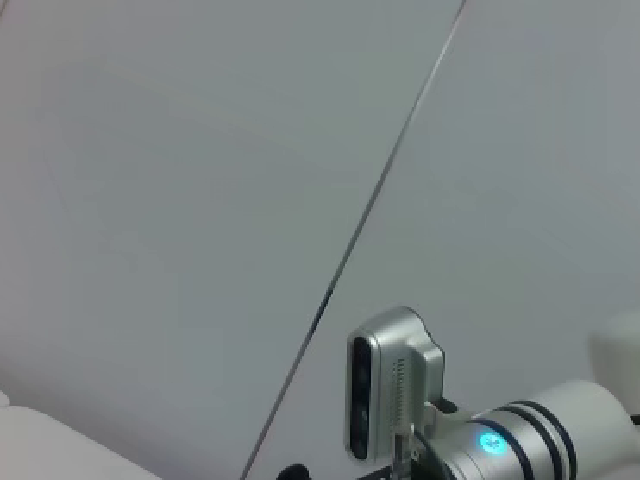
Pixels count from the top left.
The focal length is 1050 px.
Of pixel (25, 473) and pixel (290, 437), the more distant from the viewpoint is pixel (290, 437).
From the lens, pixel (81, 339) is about 89.7 centimetres away.
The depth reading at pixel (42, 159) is 91.2 centimetres.
